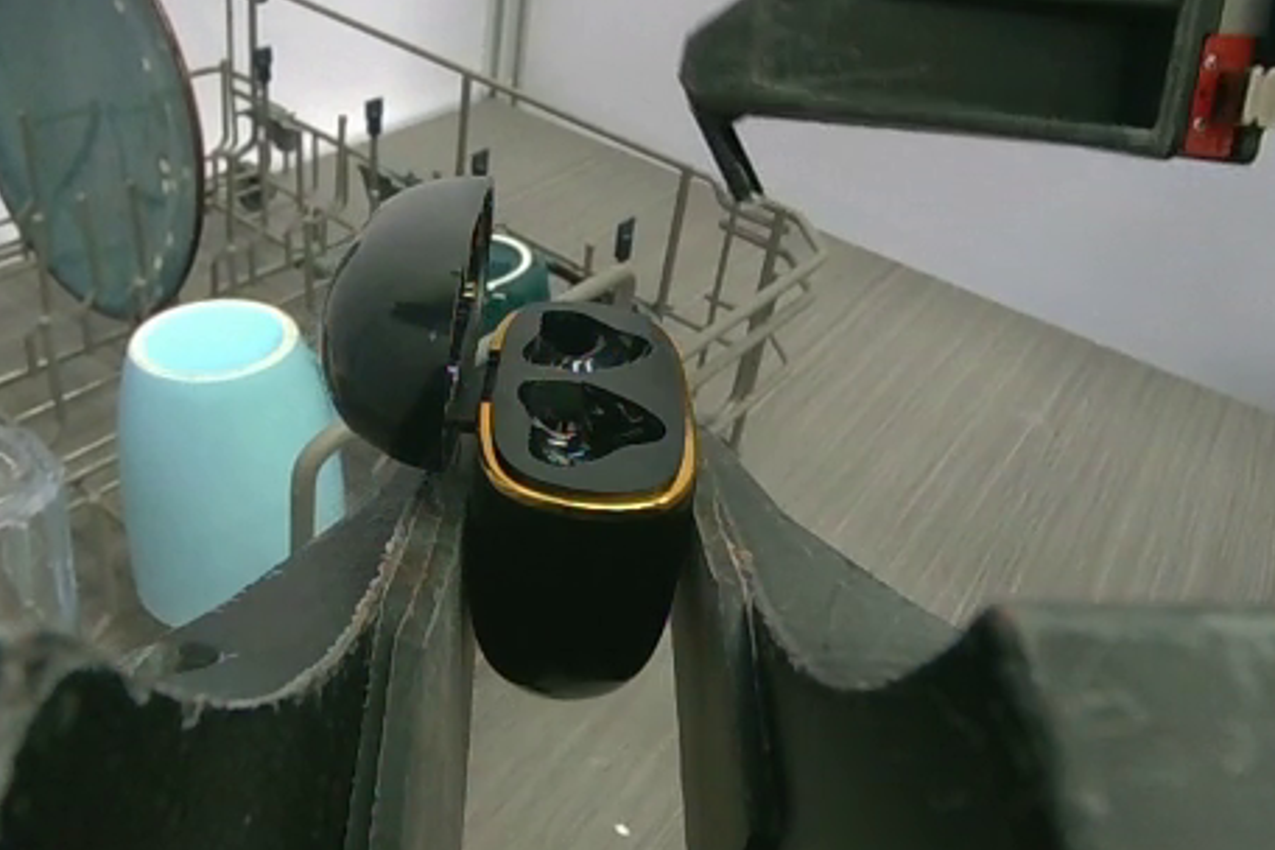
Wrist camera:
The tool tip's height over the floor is 10.6 inches.
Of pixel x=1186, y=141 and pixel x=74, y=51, pixel x=1186, y=141 is higher.
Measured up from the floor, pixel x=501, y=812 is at 0.0 inches.
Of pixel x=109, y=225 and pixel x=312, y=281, pixel x=312, y=281 is lower.
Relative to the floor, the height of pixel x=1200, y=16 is 12.8 inches.
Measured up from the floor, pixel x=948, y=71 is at 12.1 inches.
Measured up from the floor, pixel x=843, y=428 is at 0.0 inches.
